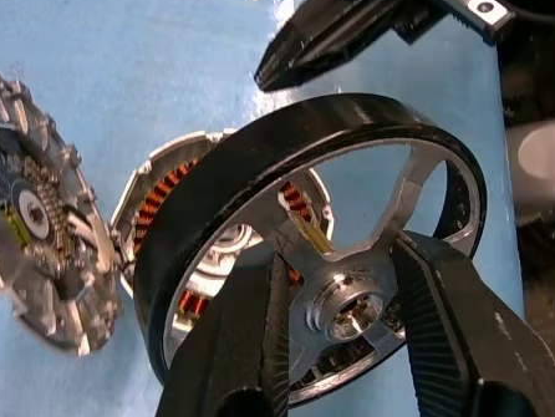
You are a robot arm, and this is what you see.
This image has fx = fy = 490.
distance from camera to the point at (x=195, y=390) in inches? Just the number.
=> 2.5
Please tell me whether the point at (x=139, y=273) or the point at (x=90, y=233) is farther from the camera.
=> point at (x=90, y=233)
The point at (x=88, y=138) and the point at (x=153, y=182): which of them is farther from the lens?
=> point at (x=88, y=138)
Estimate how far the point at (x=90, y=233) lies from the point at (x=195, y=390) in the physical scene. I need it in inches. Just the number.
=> 5.1
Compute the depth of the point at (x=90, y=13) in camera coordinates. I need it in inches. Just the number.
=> 11.3
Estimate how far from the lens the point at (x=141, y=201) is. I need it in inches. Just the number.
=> 8.4
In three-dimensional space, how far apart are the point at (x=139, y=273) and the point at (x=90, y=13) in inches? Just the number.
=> 9.5
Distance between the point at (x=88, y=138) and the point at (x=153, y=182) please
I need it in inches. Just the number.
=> 2.6
